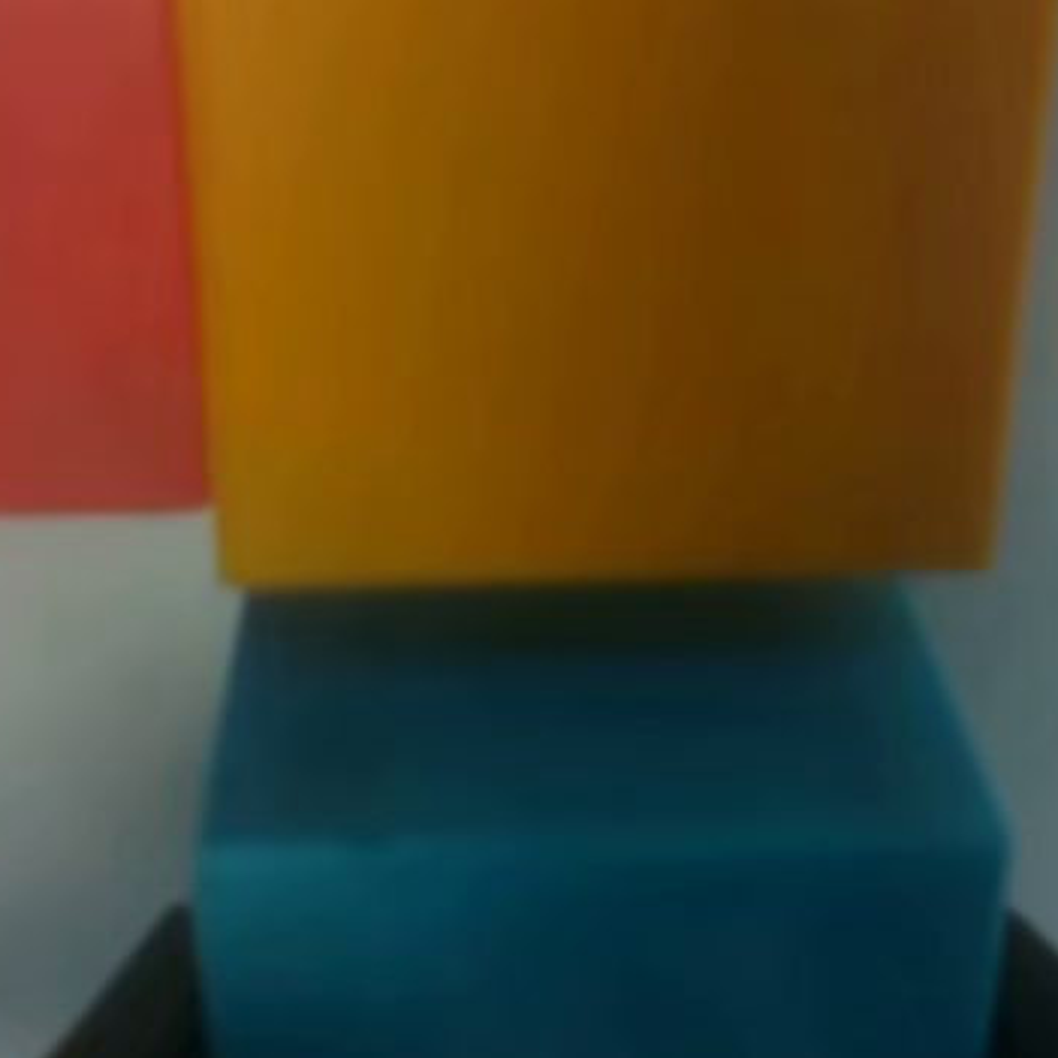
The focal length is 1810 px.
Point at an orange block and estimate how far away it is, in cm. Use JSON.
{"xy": [616, 116], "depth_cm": 8.8}
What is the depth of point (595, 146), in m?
0.089
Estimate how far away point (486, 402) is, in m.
0.092
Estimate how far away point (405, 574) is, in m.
0.094
